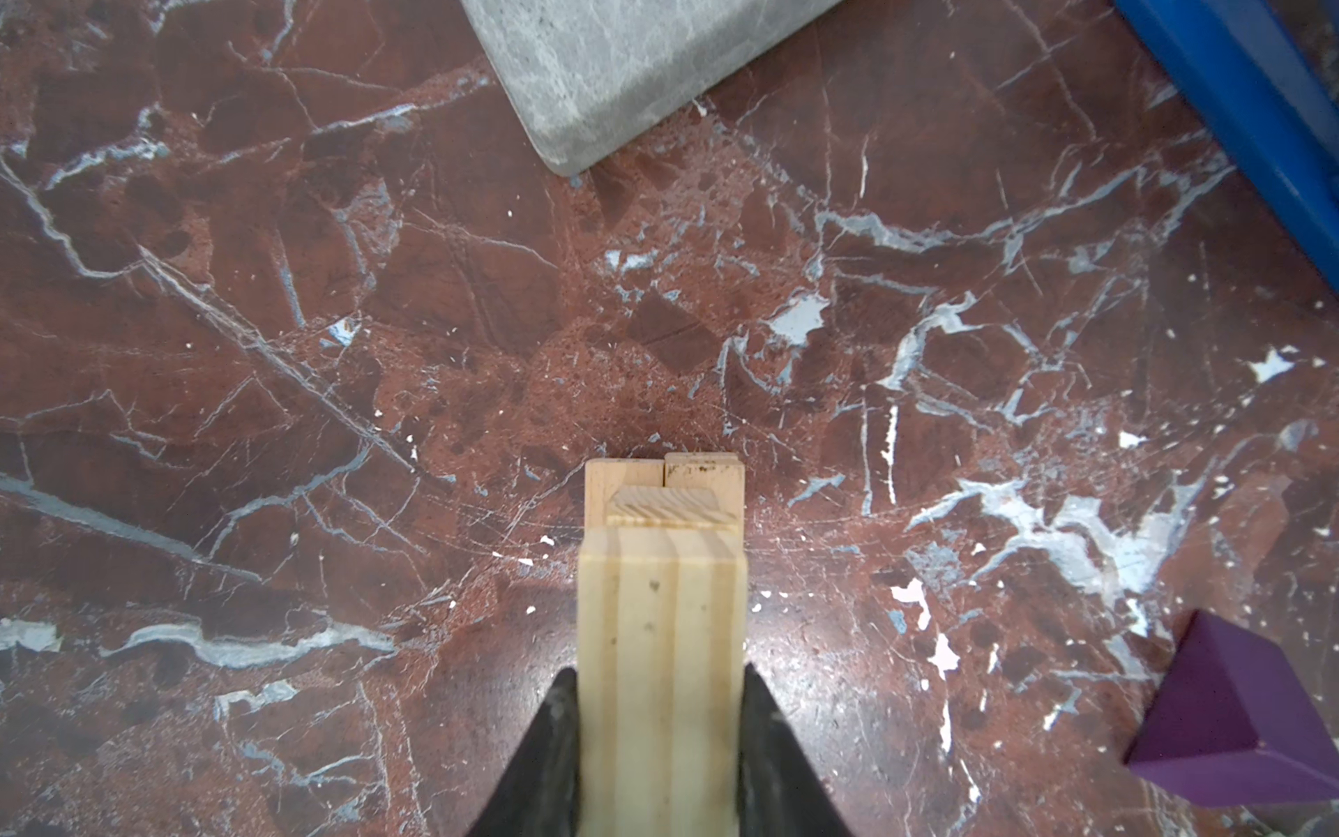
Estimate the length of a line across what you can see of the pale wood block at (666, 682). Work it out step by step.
Real size ≈ 2.9 cm
Edges: (578, 682), (742, 682)
Size in the image = 742 − 578 = 164 px
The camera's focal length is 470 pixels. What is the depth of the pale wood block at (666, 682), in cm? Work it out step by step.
Distance from the camera = focal length × real size / size in the image = 470 × 2.9 / 164 = 8.3 cm
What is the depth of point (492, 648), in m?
0.182
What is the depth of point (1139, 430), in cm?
16.3
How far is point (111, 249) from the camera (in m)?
0.191
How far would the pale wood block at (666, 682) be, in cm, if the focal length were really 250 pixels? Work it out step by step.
Distance from the camera = focal length × real size / size in the image = 250 × 2.9 / 164 = 4.4 cm
